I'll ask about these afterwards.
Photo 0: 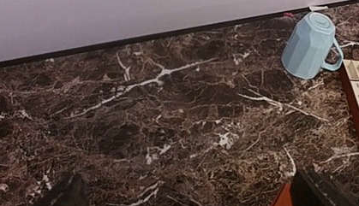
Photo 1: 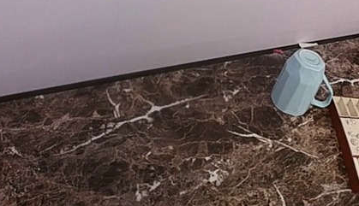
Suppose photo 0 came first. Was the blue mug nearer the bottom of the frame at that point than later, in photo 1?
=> No.
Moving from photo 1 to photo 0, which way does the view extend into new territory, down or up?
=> Down.
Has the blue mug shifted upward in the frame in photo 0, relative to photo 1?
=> Yes.
